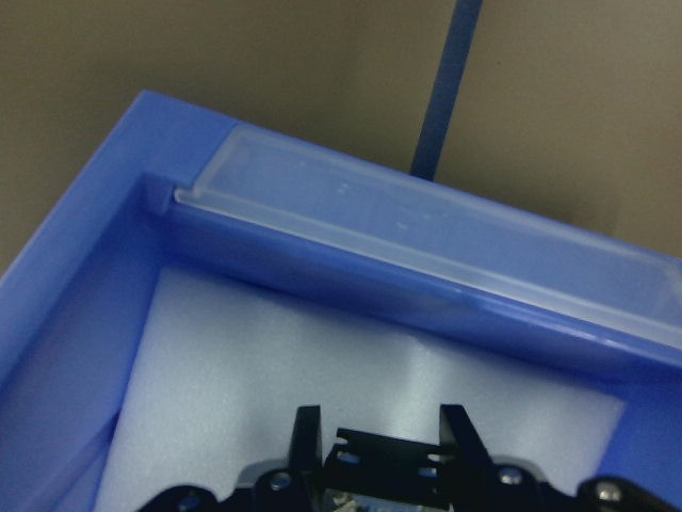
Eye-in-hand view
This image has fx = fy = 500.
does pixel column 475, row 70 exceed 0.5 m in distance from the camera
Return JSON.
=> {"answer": false}
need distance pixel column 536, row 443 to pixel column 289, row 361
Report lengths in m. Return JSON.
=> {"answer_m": 0.095}
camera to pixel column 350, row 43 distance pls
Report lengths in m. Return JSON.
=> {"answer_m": 0.191}
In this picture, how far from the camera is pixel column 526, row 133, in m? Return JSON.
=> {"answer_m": 0.201}
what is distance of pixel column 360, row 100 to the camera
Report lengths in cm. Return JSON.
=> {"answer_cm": 19.4}
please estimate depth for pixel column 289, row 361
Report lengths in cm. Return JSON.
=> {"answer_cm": 16.9}
